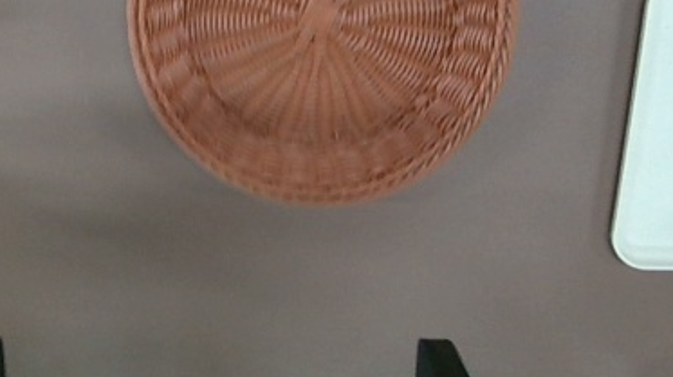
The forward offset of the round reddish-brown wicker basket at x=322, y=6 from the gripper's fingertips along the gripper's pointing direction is 0.42 m.
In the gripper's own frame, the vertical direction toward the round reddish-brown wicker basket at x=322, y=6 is up.
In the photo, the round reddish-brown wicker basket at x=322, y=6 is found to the right of the gripper.
